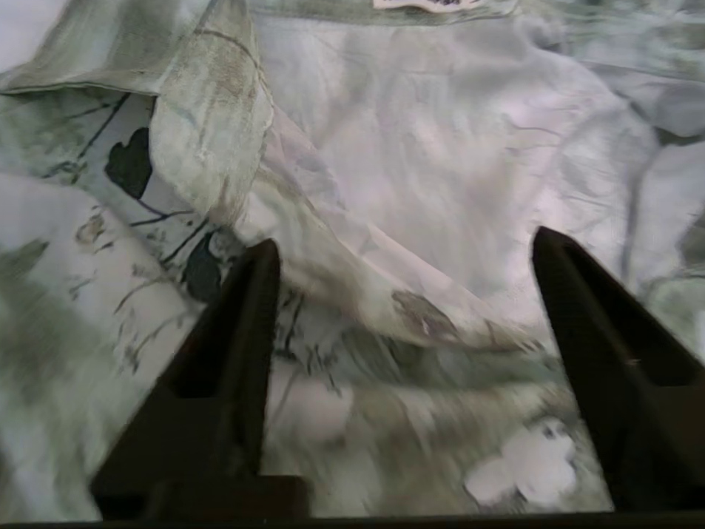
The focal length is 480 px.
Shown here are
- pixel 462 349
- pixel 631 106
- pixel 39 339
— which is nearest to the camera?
pixel 39 339

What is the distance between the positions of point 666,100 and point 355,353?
229 mm

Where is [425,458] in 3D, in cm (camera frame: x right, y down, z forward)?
(2.8, 7.3, 17.9)

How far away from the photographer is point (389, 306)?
0.176 metres

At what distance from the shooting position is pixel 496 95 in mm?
227

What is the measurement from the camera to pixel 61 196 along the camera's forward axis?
0.498 feet

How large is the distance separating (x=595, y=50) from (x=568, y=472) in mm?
217

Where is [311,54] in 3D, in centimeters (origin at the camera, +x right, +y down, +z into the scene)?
(-1.6, -8.6, 19.8)

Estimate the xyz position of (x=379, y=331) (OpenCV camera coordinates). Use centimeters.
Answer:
(1.0, 2.4, 17.2)

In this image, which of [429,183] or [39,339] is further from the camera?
[429,183]

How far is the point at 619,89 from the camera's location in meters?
0.258

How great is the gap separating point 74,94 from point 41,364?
88 millimetres

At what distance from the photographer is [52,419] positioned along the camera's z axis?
0.447ft

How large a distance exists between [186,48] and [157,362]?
0.105 m

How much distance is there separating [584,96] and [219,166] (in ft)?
0.647

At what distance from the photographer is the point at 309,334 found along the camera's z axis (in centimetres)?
16.8

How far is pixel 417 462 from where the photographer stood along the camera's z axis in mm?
177

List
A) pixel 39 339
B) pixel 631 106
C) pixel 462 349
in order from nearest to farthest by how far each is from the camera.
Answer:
pixel 39 339
pixel 462 349
pixel 631 106

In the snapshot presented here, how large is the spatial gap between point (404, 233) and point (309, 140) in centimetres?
5.3

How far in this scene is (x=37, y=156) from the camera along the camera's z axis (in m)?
0.153

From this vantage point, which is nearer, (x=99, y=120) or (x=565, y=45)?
(x=99, y=120)

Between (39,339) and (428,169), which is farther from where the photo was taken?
(428,169)

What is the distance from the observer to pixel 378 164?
0.654 ft
